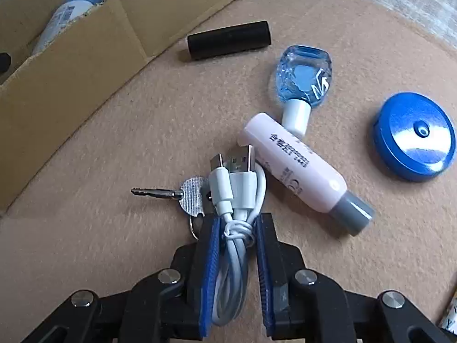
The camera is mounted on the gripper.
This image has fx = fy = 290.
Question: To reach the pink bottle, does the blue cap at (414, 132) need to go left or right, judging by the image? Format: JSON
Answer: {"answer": "left"}

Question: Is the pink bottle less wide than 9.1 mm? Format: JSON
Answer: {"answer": false}

